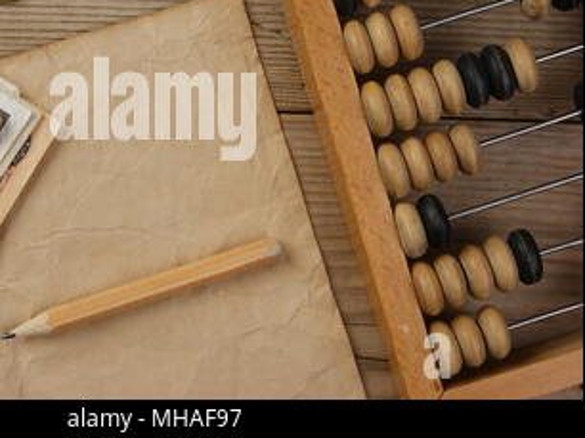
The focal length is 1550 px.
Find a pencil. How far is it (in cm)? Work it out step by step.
Position in the image: (148, 289)
Edge pixels: (2, 337), (280, 245)
Size in pixels = √((280 − 2)² + (337 − 245)²) = 293 px
Physical size ≈ 9.4 cm
Distance = focal length × physical size / size in pixels = 1550 × 9.4 / 293 = 49.7 cm
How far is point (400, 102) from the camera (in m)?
0.474
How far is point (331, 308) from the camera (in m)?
0.503
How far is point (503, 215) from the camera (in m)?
0.508
